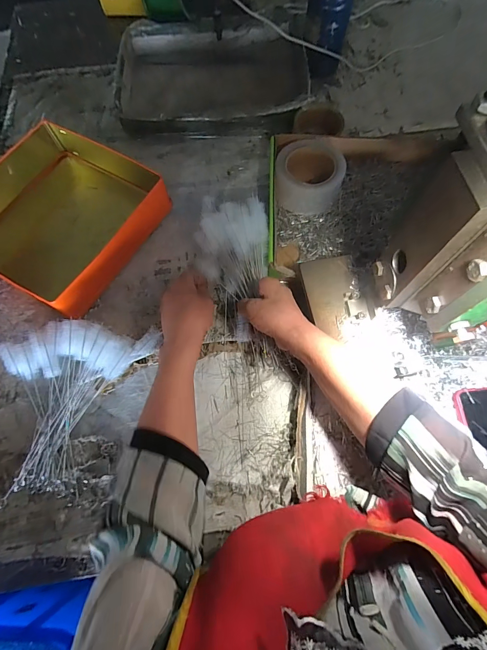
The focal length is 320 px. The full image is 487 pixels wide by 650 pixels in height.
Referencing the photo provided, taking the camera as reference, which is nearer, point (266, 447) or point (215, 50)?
point (266, 447)

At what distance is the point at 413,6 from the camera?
74.0 cm

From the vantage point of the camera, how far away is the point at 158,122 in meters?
0.57

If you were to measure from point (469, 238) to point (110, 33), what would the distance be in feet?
3.09

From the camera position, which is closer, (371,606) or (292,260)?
(371,606)

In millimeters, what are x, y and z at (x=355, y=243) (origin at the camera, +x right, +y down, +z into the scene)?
(176, -128, 501)

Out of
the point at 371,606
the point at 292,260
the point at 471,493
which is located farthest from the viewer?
the point at 292,260

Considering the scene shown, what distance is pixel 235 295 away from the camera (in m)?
0.45

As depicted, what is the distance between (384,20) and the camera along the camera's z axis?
2.383 feet

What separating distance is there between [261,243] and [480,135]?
280 millimetres

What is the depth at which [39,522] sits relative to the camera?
0.38 m

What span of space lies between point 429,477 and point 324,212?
41.3cm

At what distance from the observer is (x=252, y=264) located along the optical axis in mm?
446

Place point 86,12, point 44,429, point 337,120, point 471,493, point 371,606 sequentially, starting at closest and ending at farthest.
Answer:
point 371,606 → point 471,493 → point 44,429 → point 337,120 → point 86,12

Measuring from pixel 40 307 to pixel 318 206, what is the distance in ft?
1.53

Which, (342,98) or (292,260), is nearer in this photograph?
(292,260)

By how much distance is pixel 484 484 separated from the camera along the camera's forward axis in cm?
23.6

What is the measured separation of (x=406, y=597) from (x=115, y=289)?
0.47m

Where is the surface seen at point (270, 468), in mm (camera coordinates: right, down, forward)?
(34, 181, 402)

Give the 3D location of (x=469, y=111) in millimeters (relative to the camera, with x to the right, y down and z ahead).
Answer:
(151, -142, 213)

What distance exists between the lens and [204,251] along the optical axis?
47.2 cm

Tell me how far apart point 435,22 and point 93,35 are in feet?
2.58

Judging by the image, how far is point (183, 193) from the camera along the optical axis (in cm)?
55.3
